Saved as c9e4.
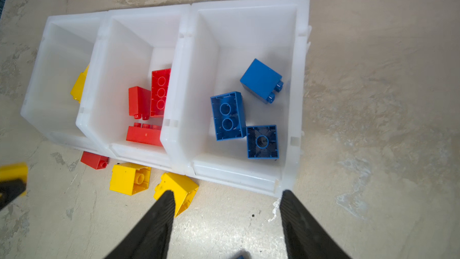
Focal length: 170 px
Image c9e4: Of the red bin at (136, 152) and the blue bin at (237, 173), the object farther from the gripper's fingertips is the red bin.
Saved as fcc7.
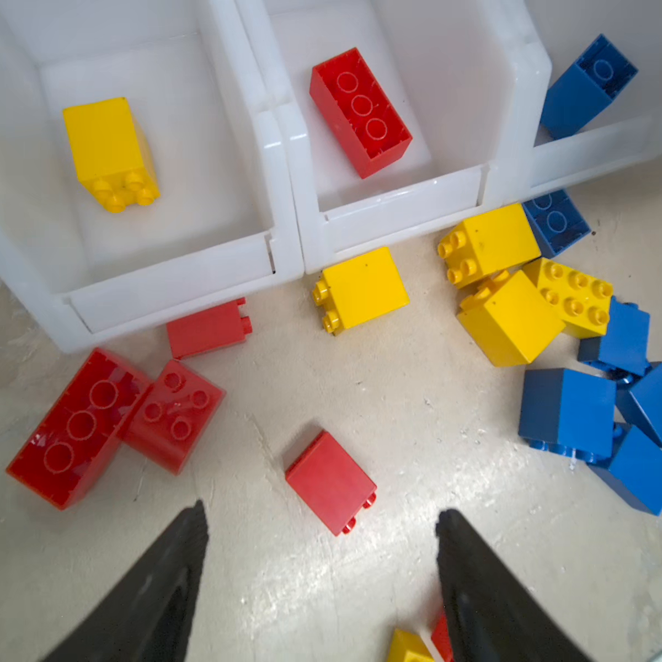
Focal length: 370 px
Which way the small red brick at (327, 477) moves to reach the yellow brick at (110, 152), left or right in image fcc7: left.
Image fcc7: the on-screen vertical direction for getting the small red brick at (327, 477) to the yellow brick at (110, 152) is up
